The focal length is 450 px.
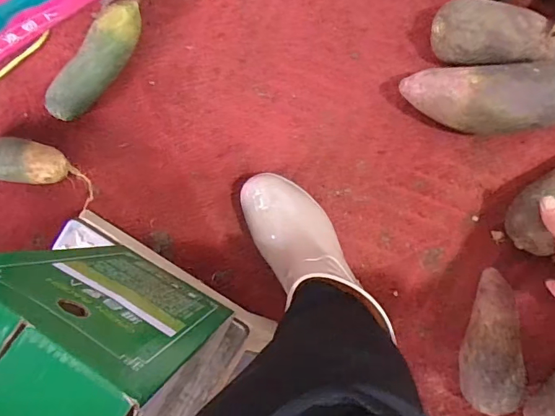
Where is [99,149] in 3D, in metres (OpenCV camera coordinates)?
(-0.233, -0.076, 0.587)

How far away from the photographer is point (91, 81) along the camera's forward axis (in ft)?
1.878

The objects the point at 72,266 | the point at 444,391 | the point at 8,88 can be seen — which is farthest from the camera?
the point at 8,88

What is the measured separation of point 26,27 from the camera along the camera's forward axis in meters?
0.586

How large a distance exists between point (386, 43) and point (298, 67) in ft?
0.381

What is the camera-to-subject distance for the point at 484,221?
557 mm

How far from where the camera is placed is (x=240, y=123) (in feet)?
1.938

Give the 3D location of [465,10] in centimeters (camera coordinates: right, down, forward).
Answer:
(20.6, -21.6, 49.8)

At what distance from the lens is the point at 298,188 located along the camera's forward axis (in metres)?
0.551

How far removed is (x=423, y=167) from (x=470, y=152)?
0.190 ft

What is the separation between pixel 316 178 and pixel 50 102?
1.145 feet

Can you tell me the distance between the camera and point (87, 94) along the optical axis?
22.60 inches

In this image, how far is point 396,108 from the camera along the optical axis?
0.572 m

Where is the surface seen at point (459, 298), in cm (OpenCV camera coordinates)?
(22.5, 11.1, 55.9)

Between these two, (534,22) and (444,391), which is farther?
(444,391)

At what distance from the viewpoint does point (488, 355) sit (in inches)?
19.14

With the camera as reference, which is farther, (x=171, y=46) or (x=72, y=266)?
(x=171, y=46)

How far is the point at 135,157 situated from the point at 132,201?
0.191 ft

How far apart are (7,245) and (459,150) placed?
58.6 cm

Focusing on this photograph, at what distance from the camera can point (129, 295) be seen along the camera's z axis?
334 mm

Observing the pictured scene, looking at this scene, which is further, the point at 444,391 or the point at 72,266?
the point at 444,391

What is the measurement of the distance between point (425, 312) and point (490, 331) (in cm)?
8.2

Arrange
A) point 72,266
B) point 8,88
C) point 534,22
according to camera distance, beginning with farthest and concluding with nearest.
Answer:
1. point 8,88
2. point 534,22
3. point 72,266
